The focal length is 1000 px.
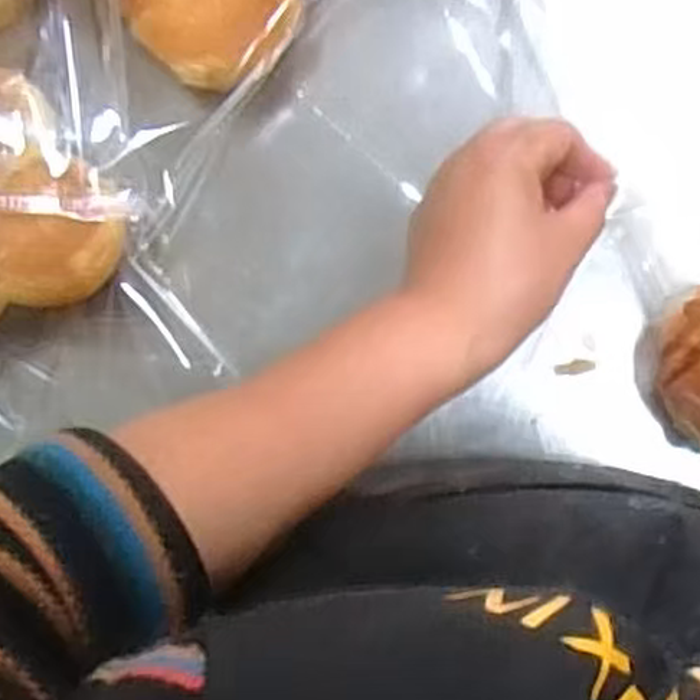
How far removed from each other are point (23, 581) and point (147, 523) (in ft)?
0.131

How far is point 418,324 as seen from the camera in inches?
14.70

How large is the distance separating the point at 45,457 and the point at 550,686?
189 millimetres

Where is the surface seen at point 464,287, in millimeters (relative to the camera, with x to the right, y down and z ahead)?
(44, -24, 381)

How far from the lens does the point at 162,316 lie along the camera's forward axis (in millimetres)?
535

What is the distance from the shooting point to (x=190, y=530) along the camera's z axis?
324 millimetres

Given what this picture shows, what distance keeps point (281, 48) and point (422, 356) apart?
243 mm

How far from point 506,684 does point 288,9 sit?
1.387 feet

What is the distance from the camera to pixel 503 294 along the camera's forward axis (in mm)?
381

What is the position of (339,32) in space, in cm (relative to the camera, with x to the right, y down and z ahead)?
(-0.5, -17.8, 57.0)

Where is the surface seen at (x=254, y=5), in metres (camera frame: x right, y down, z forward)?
(-0.049, -0.179, 0.529)

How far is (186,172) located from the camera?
566 mm

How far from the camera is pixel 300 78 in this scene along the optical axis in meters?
0.571

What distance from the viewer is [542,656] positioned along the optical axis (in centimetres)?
20.3

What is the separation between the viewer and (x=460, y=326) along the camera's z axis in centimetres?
37.6

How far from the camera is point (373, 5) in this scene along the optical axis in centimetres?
56.6

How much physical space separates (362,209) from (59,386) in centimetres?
18.6
